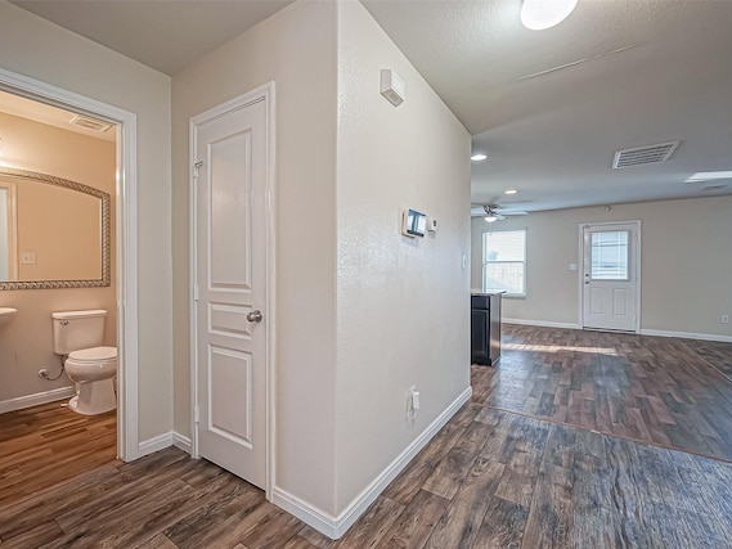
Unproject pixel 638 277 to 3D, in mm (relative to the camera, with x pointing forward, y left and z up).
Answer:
(6434, -4888, -46)

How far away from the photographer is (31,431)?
96.1 inches

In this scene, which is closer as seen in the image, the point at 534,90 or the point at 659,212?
the point at 534,90

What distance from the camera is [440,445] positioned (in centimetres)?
238

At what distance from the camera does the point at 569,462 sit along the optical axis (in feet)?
7.22

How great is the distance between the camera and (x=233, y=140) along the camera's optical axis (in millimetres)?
1944

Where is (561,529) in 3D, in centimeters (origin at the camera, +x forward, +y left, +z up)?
(163, -89, -116)

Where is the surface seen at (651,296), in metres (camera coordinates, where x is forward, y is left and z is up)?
(6.34, -5.04, -0.39)

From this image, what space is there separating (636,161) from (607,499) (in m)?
3.69

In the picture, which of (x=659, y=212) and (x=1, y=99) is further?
(x=659, y=212)

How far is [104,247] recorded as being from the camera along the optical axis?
10.9ft

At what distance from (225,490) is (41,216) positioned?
286cm

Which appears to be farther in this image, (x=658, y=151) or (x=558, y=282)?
(x=558, y=282)

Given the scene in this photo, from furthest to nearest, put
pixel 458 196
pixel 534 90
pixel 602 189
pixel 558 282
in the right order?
pixel 558 282 → pixel 602 189 → pixel 458 196 → pixel 534 90

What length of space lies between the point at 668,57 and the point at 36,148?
4.60 metres

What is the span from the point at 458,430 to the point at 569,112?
103 inches

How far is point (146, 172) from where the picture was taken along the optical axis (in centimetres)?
220

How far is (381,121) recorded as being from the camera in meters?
1.84

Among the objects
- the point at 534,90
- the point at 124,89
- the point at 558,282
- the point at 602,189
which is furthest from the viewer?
the point at 558,282

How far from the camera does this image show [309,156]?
63.4 inches

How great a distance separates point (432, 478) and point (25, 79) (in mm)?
2995

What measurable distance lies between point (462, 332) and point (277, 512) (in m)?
2.01

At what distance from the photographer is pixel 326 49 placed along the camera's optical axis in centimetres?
155
